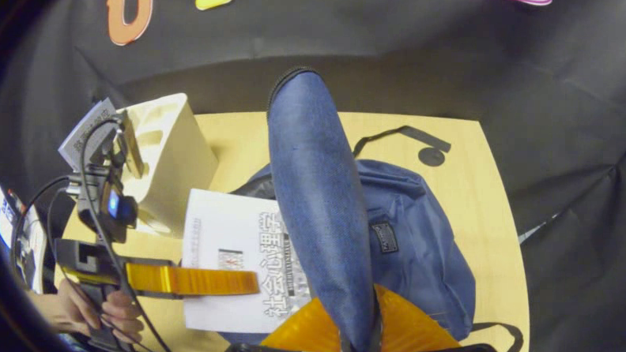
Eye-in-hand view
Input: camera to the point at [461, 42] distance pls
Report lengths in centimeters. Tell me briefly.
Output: The distance from the camera to the point at [461, 42] is 36.5 cm.
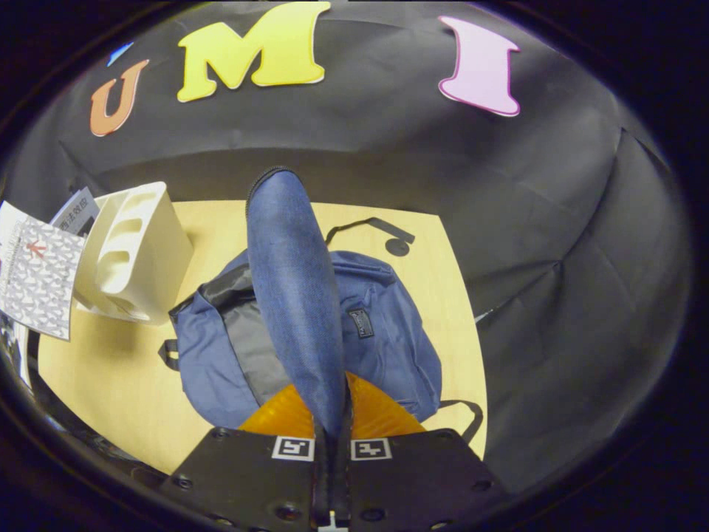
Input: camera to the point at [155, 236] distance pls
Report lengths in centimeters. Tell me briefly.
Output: The distance from the camera to the point at [155, 236] is 31.0 cm.
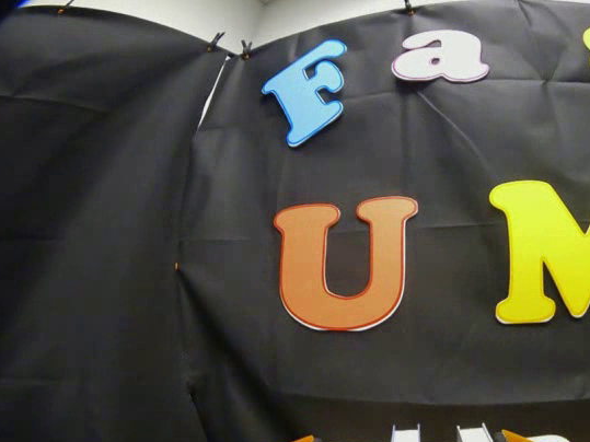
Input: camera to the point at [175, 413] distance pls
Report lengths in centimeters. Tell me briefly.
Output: The distance from the camera to the point at [175, 413] is 67.6 cm.
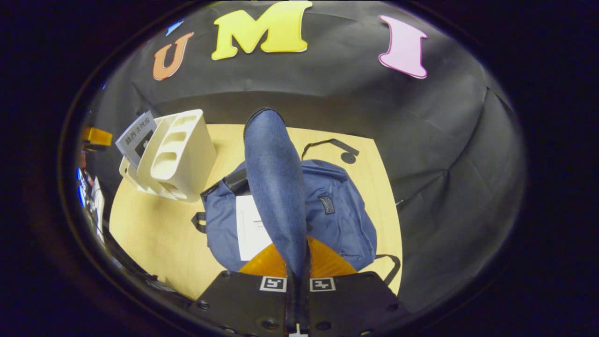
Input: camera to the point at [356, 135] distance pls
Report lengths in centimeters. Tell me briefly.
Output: The distance from the camera to the point at [356, 135] is 59.3 cm.
